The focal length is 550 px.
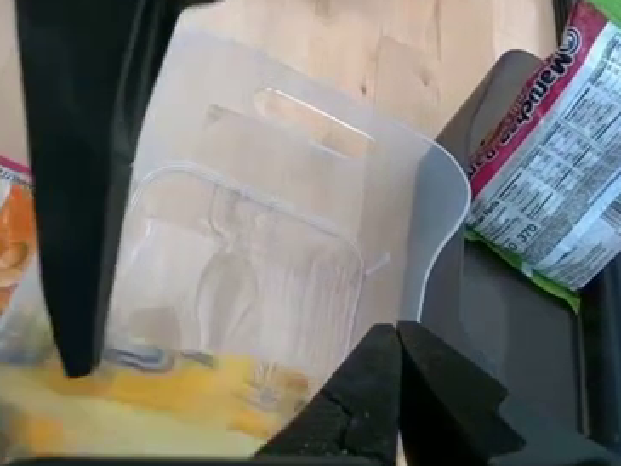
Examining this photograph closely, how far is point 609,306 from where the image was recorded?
0.306 meters

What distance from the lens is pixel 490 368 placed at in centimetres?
29.0

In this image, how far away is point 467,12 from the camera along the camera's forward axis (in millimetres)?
412

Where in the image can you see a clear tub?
(284,196)

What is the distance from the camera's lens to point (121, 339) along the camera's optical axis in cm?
22.8

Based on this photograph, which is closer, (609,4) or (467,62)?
(609,4)

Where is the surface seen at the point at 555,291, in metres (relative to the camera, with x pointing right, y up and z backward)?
(0.146, -0.035, -0.319)

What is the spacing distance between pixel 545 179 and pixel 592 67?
0.058m

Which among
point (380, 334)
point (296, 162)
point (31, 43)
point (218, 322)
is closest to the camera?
point (31, 43)

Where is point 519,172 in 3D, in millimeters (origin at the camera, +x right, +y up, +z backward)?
(110, 32, -283)

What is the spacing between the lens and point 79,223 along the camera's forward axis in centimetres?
8.4

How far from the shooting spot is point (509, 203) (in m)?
0.292

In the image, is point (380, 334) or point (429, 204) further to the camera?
point (429, 204)

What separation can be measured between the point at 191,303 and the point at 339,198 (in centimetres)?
10.1

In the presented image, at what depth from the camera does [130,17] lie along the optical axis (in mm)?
77

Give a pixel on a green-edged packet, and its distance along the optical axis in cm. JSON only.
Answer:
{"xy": [591, 128], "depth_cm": 26.8}

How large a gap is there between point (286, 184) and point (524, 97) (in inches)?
5.08

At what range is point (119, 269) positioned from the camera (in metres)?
0.240

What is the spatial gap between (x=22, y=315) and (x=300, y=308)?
0.391 ft
